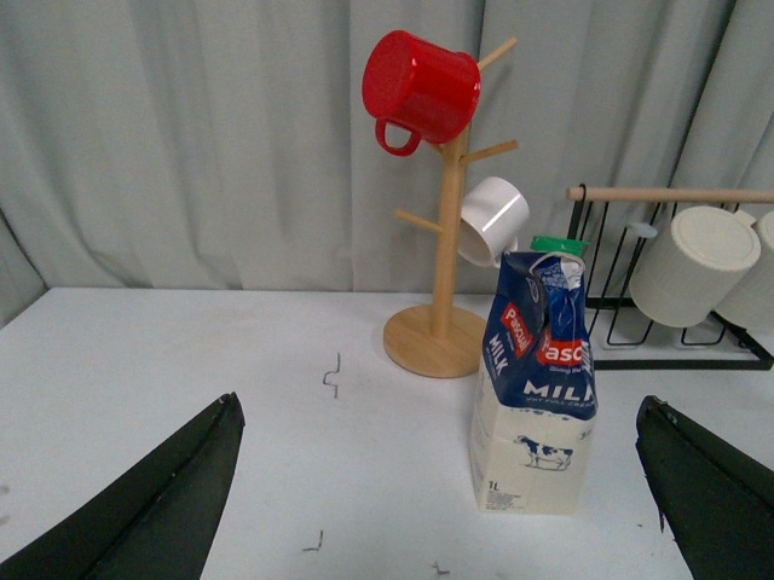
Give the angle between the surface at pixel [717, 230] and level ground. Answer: 26 degrees
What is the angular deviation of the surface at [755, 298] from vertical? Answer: 18 degrees
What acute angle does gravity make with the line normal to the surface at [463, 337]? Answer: 2 degrees
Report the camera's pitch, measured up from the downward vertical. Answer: 60 degrees
